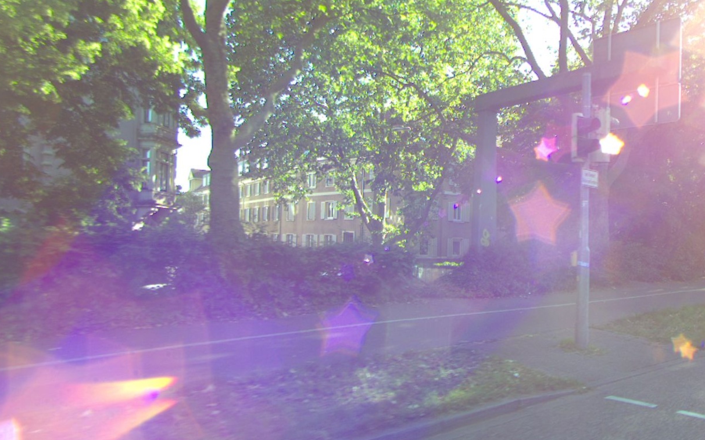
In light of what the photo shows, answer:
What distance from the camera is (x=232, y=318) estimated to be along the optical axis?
29.0 ft

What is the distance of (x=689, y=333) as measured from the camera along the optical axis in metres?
8.38

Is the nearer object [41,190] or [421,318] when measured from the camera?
[421,318]

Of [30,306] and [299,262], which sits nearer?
[30,306]

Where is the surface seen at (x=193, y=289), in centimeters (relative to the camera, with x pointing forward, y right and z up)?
(937, -249, -106)

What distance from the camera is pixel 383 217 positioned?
1539 inches

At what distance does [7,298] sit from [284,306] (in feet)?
12.7

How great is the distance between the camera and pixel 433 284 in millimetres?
13009

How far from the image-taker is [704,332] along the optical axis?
27.5 ft

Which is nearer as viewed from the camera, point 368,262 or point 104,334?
point 104,334

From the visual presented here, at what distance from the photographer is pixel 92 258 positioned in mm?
8189

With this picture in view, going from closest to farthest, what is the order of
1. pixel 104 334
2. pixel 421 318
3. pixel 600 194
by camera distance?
pixel 104 334 < pixel 421 318 < pixel 600 194

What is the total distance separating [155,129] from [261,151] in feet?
19.1

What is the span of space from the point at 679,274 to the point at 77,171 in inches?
854

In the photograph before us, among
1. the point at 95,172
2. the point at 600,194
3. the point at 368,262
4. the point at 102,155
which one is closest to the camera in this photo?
the point at 368,262

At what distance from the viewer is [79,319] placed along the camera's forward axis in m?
7.98

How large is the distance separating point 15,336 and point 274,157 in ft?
80.2

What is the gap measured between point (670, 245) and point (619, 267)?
4.06m

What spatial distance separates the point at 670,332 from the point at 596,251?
22.0 ft

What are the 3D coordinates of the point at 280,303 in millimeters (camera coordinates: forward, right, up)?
(9876, -1196, -1363)

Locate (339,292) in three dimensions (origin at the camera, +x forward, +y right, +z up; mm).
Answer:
(10566, -223, -1280)

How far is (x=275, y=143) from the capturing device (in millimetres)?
35993

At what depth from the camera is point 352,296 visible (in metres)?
10.7
